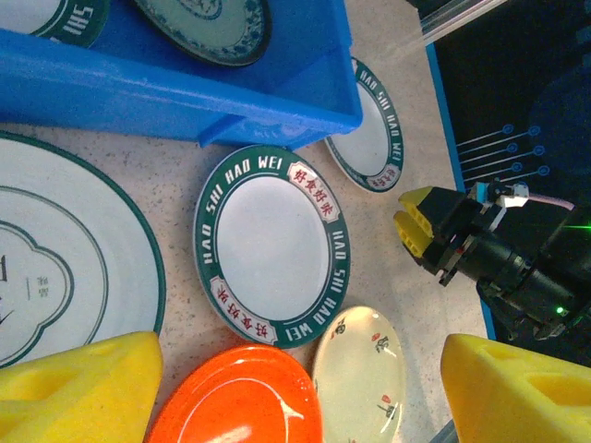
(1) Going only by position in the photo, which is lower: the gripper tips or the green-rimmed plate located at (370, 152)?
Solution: In the photo, the gripper tips appear lower than the green-rimmed plate located at (370, 152).
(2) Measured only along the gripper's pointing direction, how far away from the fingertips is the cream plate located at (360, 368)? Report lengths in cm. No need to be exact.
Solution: Close to 20 cm.
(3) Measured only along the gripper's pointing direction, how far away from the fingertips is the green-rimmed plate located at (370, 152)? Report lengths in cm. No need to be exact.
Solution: Close to 41 cm.
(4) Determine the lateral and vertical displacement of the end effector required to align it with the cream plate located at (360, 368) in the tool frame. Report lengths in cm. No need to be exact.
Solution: Move the gripper 7 cm right and 24 cm down.
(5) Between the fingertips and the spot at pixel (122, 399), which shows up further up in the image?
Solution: In the image, the fingertips appear further up.
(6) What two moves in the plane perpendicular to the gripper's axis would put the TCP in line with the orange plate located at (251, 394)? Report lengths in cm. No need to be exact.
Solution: Go 4 cm left and 18 cm down.
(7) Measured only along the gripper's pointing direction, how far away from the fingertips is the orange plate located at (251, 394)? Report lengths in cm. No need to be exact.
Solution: Close to 12 cm.
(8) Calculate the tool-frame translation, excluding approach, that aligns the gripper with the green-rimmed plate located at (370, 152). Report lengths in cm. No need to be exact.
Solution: You'd move 9 cm right and 6 cm down.
